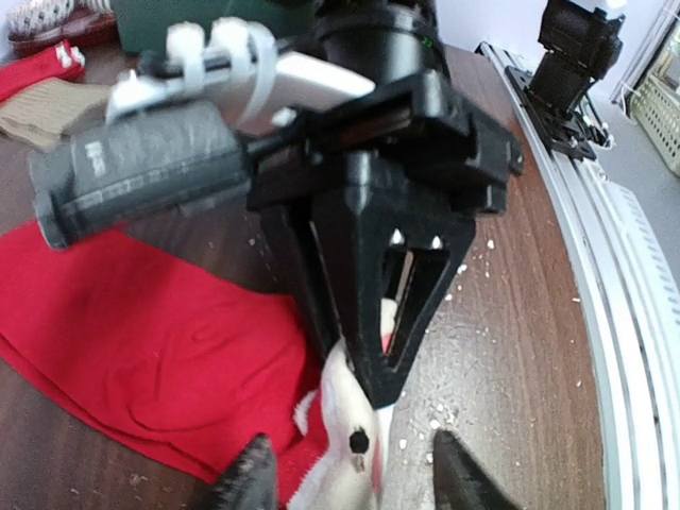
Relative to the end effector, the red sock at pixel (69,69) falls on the left.
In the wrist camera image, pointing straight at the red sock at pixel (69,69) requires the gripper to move up.
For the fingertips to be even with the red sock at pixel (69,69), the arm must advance 237mm.
